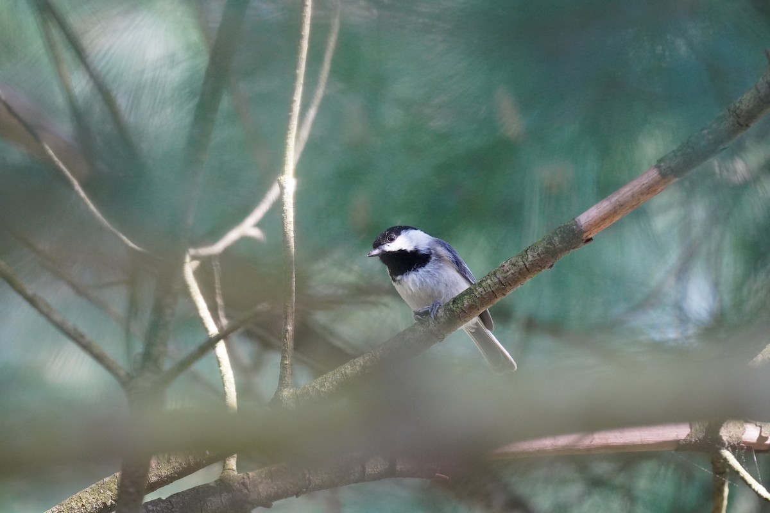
Q1. the chickadee, width
A1. 3.9 cm

Q2. Report the depth value at the chickadee.
A2. 58.3 cm

